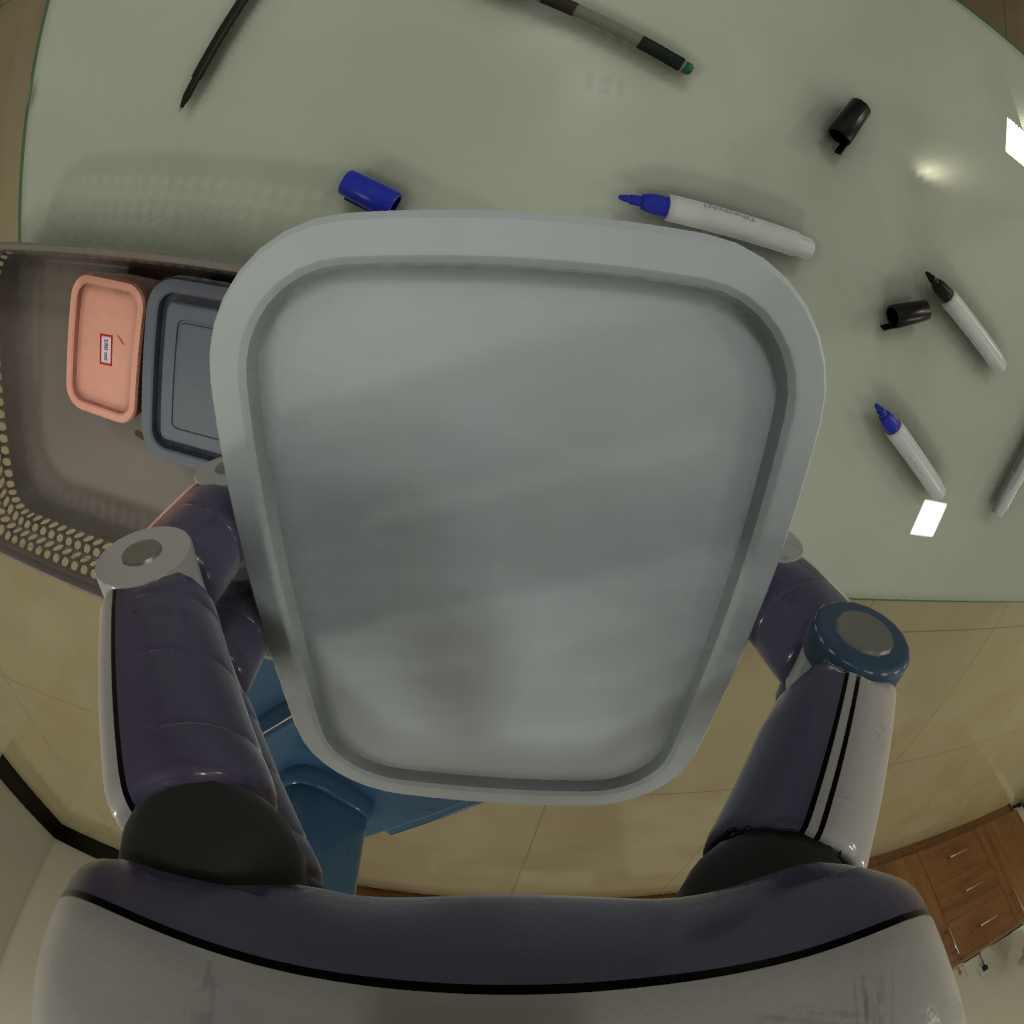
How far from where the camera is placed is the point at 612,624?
3.86 inches

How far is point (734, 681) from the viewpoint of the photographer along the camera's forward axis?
1032 millimetres

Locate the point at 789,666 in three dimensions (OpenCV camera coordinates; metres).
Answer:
(0.051, 0.028, 0.083)

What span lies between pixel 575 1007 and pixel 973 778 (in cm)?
289.6

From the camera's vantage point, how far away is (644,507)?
0.09 m

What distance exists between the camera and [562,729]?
114mm

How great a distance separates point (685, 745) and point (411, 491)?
8.6 centimetres

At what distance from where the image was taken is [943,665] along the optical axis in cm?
107.3

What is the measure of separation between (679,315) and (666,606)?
5.4 cm

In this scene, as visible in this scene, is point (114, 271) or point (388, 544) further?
point (114, 271)

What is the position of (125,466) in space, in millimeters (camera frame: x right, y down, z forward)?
(-296, -35, 323)

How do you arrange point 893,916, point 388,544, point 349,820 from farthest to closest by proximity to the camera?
point 349,820, point 388,544, point 893,916

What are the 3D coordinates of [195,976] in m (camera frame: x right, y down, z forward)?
(-0.020, 0.029, 0.019)

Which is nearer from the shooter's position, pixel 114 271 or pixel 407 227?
pixel 407 227

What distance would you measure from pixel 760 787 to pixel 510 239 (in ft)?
0.25

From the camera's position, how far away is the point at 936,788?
1.49 meters

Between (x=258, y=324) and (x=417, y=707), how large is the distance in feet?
0.28

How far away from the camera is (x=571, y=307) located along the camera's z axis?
71 mm

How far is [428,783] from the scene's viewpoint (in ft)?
0.40

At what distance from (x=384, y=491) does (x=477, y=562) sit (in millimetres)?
21

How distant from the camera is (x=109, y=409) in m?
0.26

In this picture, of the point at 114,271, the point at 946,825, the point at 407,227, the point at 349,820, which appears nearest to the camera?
the point at 407,227
